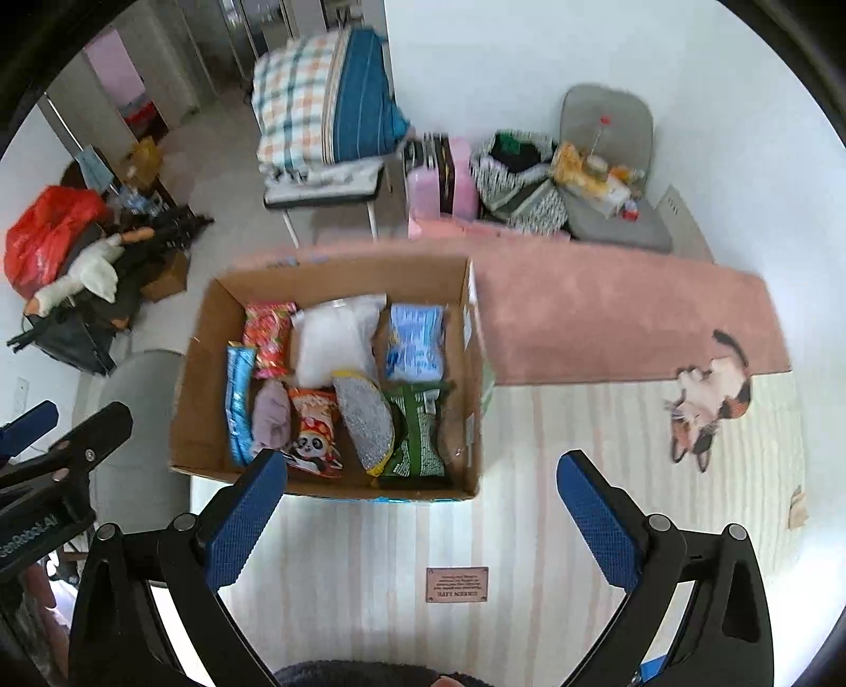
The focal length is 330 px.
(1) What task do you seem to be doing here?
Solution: I seem to be putting items into a cardboard box or taking them out of it.
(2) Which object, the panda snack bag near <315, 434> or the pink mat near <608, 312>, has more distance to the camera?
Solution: the pink mat
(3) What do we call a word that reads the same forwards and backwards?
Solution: A word that reads the same in both directions is called a palindrome.
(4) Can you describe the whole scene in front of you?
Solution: An open cardboard box holding colourful packets and a few soft-looking items sits on a pale striped surface with a pink band and a cat picture. Two dark gripper jaws with blue pads reach in from the bottom. Behind are chairs piled with belongings, including a plaid and blue bundle, and more clutter lies to the left.
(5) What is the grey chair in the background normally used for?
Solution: Sitting on
